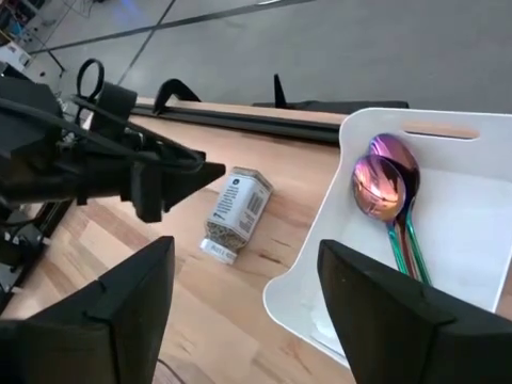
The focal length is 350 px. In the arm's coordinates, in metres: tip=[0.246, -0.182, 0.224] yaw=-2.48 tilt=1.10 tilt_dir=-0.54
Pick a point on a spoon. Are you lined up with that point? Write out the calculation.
Spoon: at (387, 147)
Going straight down, the gripper lands at: (405, 366)
Error right in the picture ≈ 0.043 m (as if seen from straight overhead; perspective puts the point's pixel left of the landing spot)
Error up in the picture ≈ 0.163 m
Picture right, in the arm's axes = (cos(yaw), sin(yaw)) = (cos(-2.48), sin(-2.48)) = (-0.789, -0.614)
Picture up, in the arm's axes = (-sin(yaw), cos(yaw)) = (0.614, -0.789)
Move = error right · picture right + error up · picture up = 0.043 · (-0.789, -0.614) + 0.163 · (0.614, -0.789) = (0.066, -0.155) m
New position = tip + move = (0.246, -0.182) + (0.066, -0.155) = (0.312, -0.337) m
Distance to move = √(0.066² + (-0.155)²) = 0.168 m
Lined up (within 0.02 m)? 0.168 ≥ 0.02, so no
